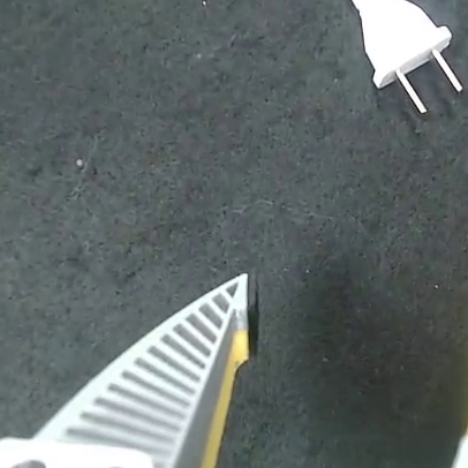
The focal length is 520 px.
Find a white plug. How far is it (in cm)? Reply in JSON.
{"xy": [404, 38], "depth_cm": 15.4}
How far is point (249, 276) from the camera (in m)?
0.158
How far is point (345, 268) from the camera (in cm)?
15.9
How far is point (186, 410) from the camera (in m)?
0.087
